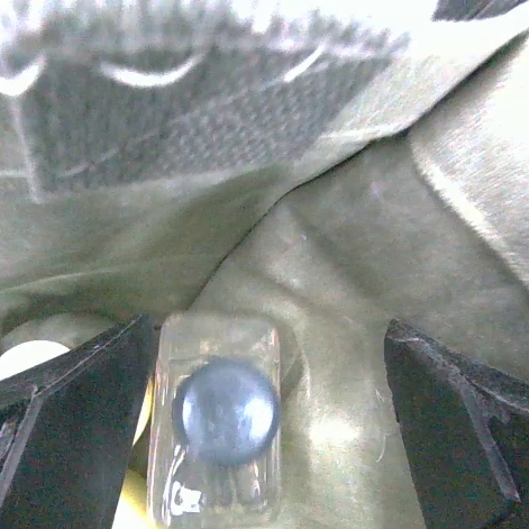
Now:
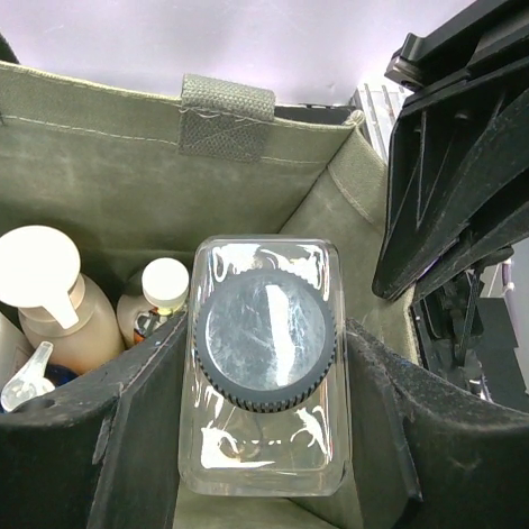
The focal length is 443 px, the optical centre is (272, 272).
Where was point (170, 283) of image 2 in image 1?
hidden
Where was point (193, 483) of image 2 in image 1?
moved
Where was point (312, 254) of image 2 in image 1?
moved
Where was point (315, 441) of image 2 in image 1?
moved
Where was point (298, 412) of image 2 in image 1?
moved
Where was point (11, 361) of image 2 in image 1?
out of view
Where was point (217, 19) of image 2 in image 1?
out of view
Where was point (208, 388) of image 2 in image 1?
moved
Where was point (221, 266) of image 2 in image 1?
moved
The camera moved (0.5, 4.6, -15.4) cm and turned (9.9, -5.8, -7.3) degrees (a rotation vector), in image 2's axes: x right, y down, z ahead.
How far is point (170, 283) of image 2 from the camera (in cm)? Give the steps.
Match in image 1: hidden, so can't triangulate
Depth ≈ 29.5 cm
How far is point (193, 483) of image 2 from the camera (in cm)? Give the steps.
Match in image 1: it moved, so can't triangulate
Depth ≈ 11.5 cm
